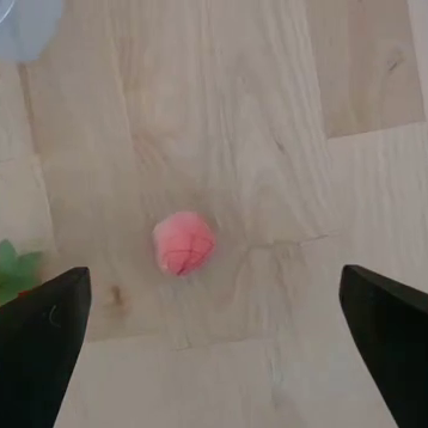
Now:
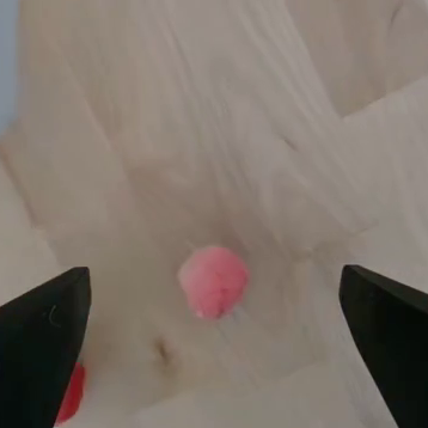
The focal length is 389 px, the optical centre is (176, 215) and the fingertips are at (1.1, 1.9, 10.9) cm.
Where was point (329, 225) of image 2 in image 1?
[292, 226]
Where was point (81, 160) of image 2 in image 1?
[94, 106]
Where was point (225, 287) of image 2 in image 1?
[193, 249]
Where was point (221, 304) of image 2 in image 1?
[185, 263]
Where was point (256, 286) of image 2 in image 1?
[216, 259]
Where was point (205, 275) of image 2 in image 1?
[179, 234]
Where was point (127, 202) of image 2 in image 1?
[124, 155]
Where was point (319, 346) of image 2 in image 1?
[254, 325]
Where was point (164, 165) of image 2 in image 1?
[166, 132]
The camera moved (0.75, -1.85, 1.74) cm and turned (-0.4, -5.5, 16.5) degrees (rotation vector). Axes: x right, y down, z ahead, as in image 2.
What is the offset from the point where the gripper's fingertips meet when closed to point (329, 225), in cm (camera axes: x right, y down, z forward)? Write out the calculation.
Match in image 1: (292, 226)
Lens distortion: small
Corrected for the turn = (292, 226) rotated by (0.4, 5.5, -16.5) degrees = (331, 184)
Parallax in y = 184 - 225 = -41 px
Pixels from centre = 184 - 215 = -31 px
Depth = (focal length * move down - pixels from centre * move ahead) / parallax = (389 * (-1.85) - (-31) * 1.74) / (-41) = (-719.65 - (-53.94)) / (-41) = -665.71 / (-41) = 16.2 cm
Right of the camera = (x - centre x) * depth / focal length = (329 - 176) * 16.2 / 389 = 6.4 cm
Down from the camera = (y - centre y) * depth / focal length = (225 - 215) * 16.2 / 389 = 0.4 cm
Offset = (right, down, depth) - fingertips = (6.4, 0.4, 16.2) - (1.1, 1.9, 10.9) = (5.3, -1.5, 5.3) cm
If I closed now, would that point be between the fingertips? no
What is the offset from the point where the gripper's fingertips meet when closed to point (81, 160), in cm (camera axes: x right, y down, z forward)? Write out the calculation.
Match in image 1: (94, 106)
Lens distortion: small
Corrected for the turn = (94, 106) rotated by (0.4, 5.5, -16.5) degrees = (104, 127)
Parallax in y = 127 - 160 = -33 px
Pixels from centre = 127 - 215 = -88 px
Depth = (focal length * move down - pixels from centre * move ahead) / parallax = (389 * (-1.85) - (-88) * 1.74) / (-33) = (-719.65 - (-153.12)) / (-33) = -566.53 / (-33) = 17.2 cm
Right of the camera = (x - centre x) * depth / focal length = (81 - 176) * 17.2 / 389 = -4.2 cm
Down from the camera = (y - centre y) * depth / focal length = (160 - 215) * 17.2 / 389 = -2.4 cm
Offset = (right, down, depth) - fingertips = (-4.2, -2.4, 17.2) - (1.1, 1.9, 10.9) = (-5.3, -4.3, 6.3) cm
If I closed now, would that point be between the fingertips? no
